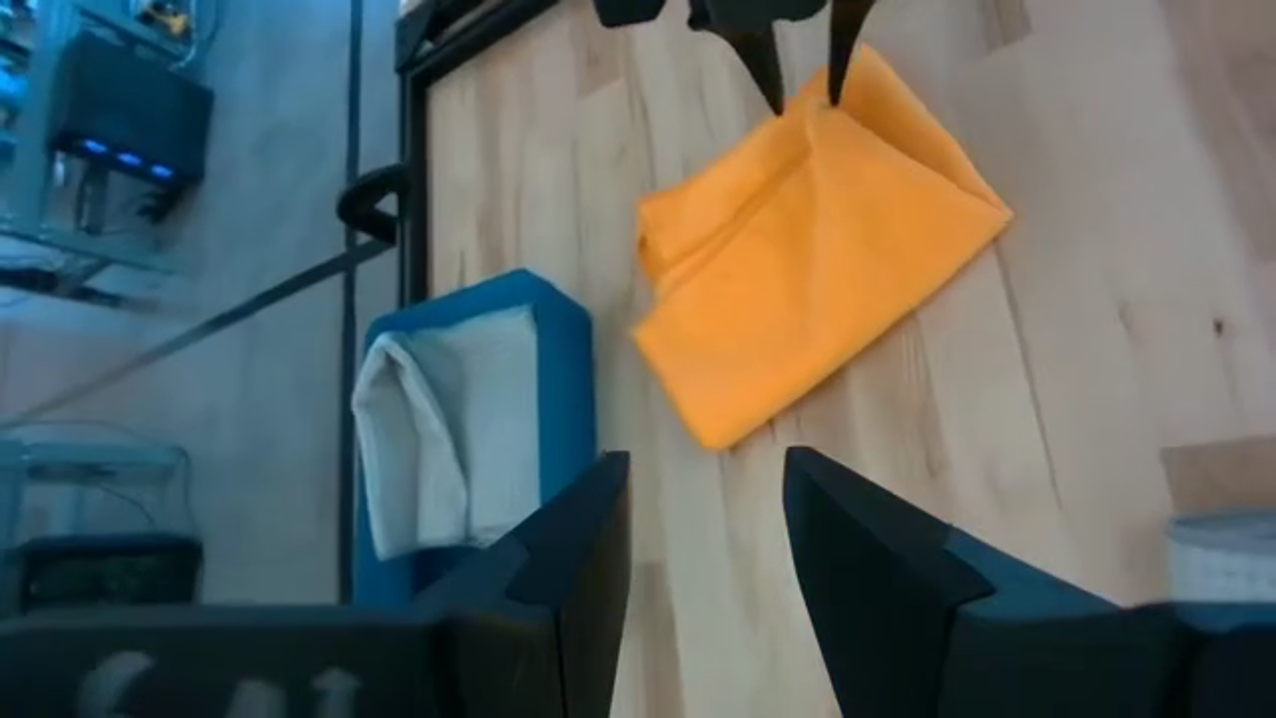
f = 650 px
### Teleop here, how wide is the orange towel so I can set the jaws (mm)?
219 millimeters

